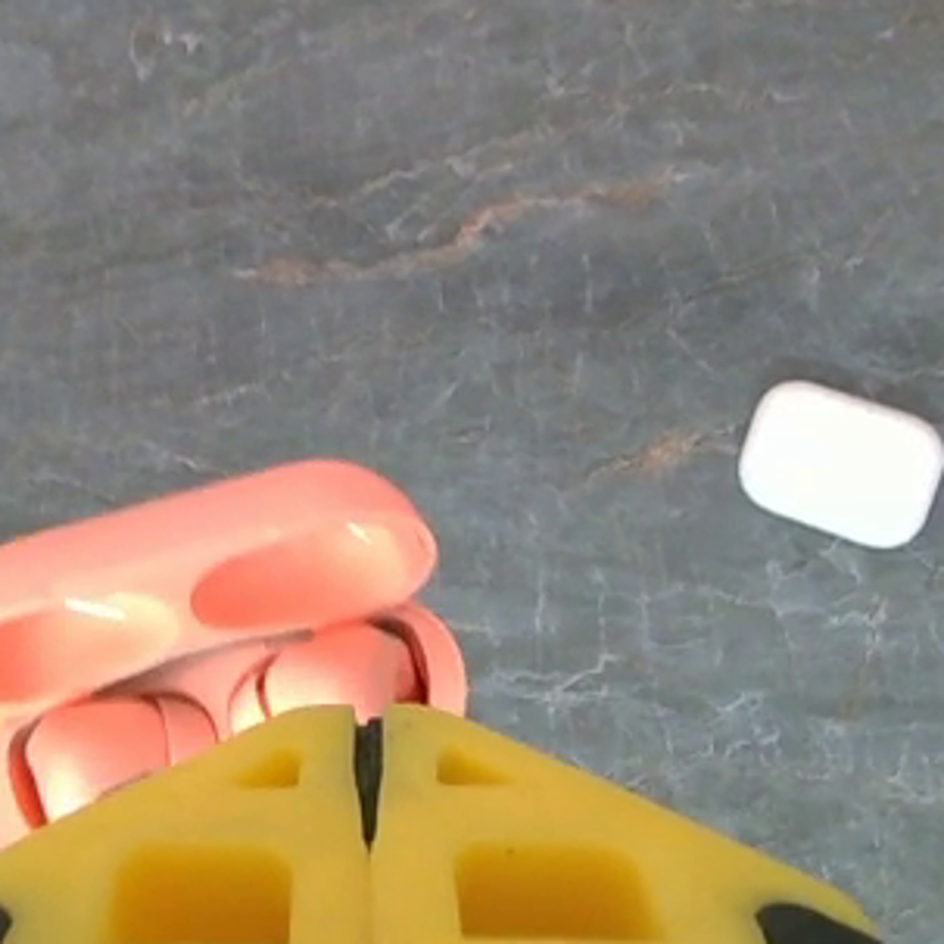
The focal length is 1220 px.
Query: With x increasing to the right across the image, is the x-coordinate of the earbuds at 334,671 less than that of the open lid? Format: JSON
Result: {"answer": "no"}
Query: Filling the blank in 'the open lid is to the ___ of the earbuds at 334,671', which word makes it false, left or right? Format: JSON
Result: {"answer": "right"}
